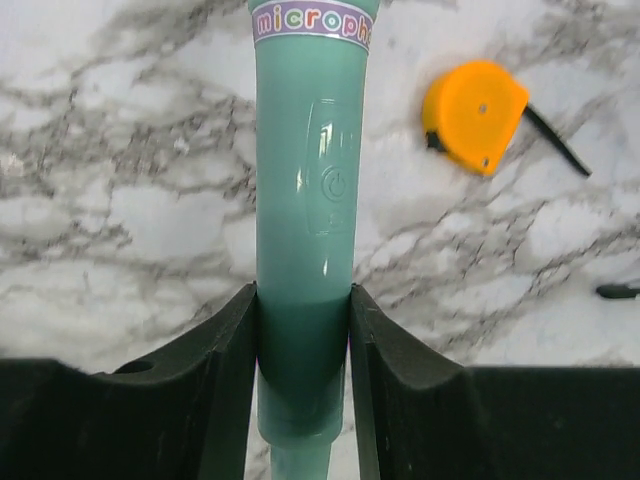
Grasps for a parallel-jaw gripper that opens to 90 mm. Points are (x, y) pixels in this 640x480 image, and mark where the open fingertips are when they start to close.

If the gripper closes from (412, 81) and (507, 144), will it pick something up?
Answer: Yes

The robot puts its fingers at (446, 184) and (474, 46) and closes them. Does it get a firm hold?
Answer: Yes

